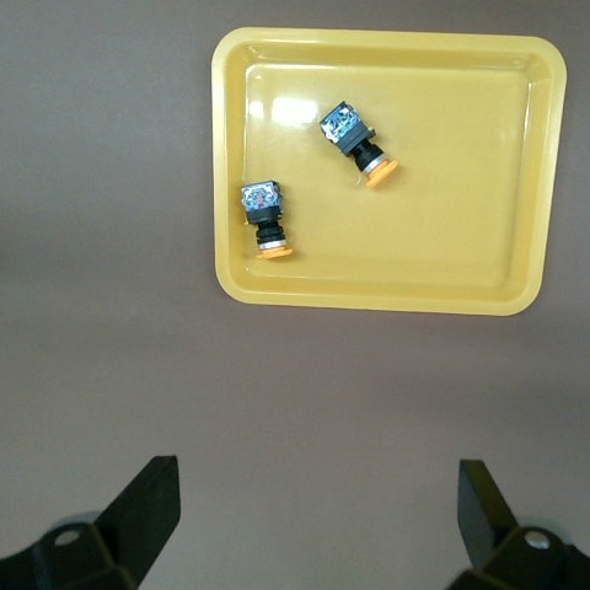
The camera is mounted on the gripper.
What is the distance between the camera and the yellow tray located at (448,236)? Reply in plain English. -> About 504 millimeters.
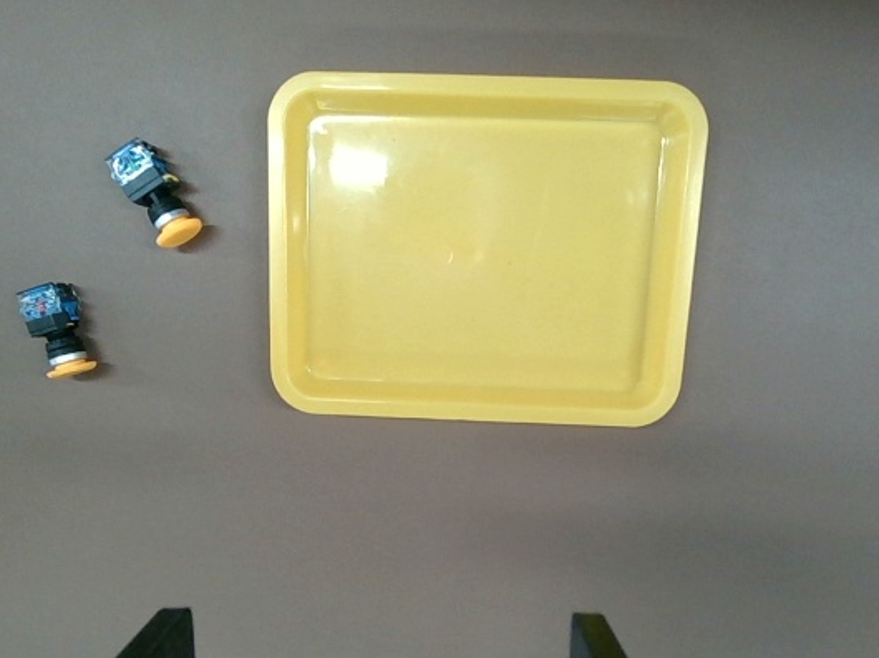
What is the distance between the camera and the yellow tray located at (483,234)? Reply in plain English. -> About 527 millimeters.
